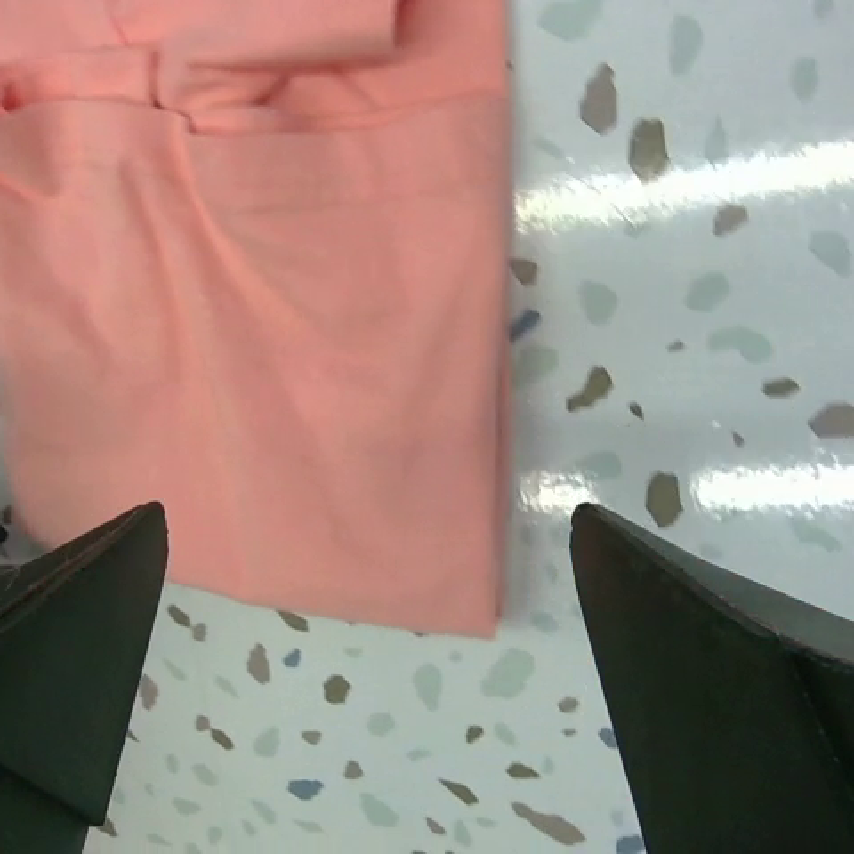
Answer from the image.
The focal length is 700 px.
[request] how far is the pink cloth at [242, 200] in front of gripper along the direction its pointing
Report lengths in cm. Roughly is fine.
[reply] roughly 16cm
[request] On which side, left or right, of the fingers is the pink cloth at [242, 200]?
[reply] left
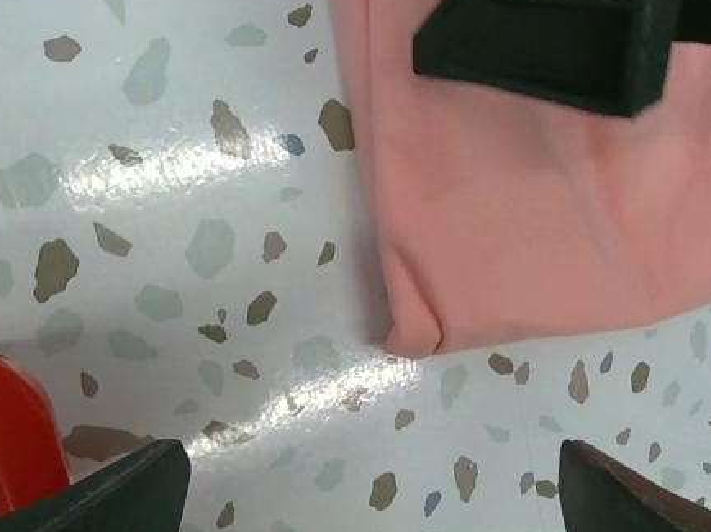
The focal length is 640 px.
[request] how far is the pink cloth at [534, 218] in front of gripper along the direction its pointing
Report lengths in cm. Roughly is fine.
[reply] roughly 12cm
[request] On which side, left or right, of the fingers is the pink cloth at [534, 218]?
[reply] right
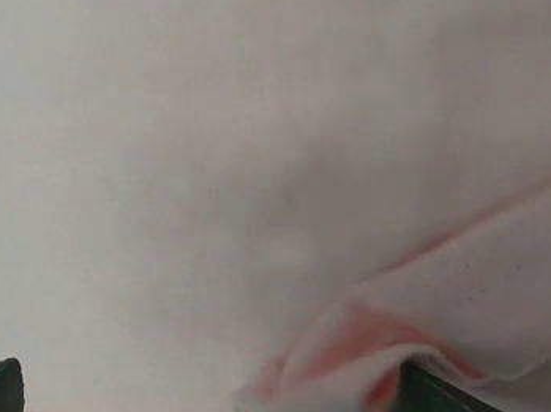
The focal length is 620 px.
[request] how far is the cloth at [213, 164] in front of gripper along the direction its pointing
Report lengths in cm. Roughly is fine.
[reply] roughly 5cm
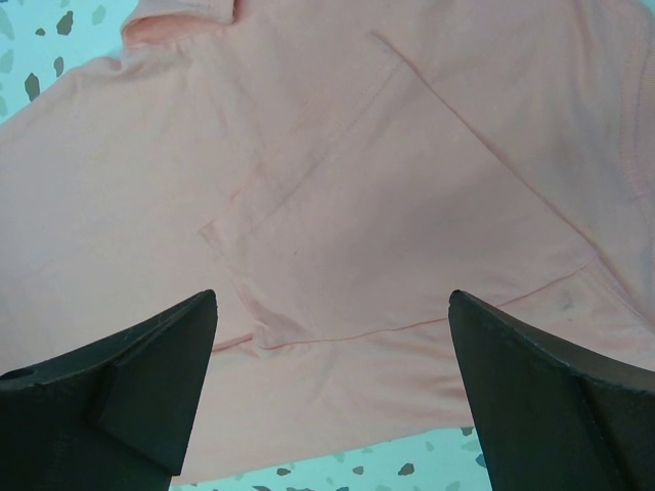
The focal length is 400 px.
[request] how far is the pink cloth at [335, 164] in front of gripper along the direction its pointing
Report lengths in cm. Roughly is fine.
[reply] roughly 12cm
